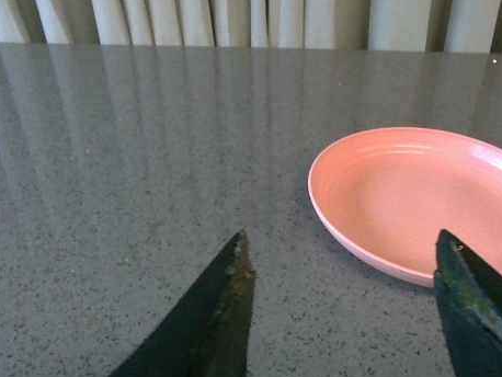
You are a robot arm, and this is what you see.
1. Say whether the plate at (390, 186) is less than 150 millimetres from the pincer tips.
no
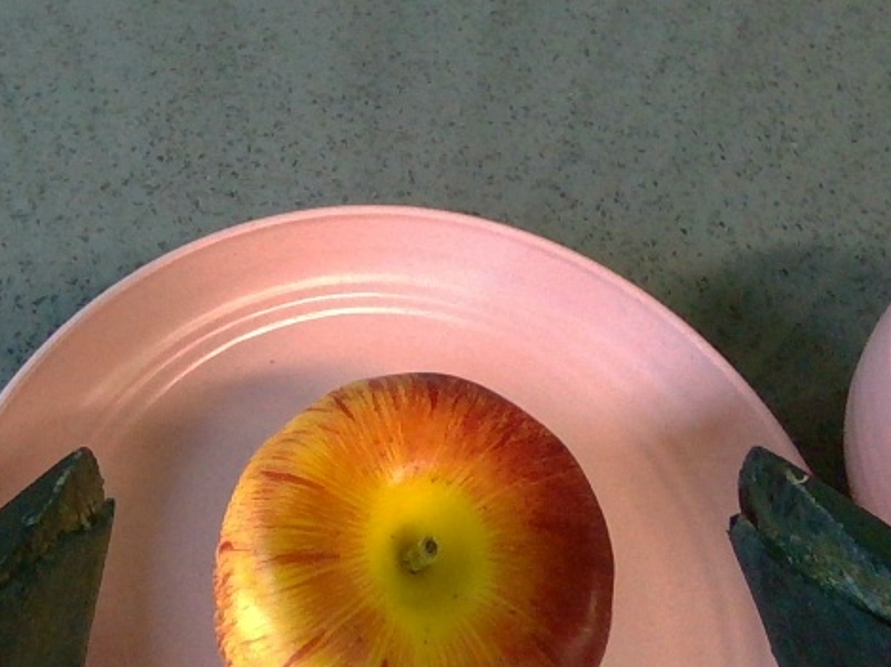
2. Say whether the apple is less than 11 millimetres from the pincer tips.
no
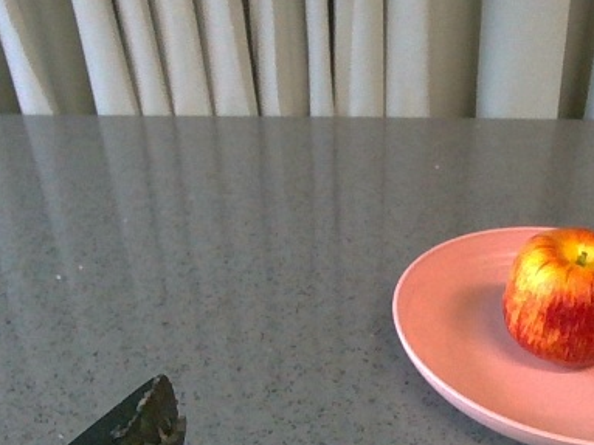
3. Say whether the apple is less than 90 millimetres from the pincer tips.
no
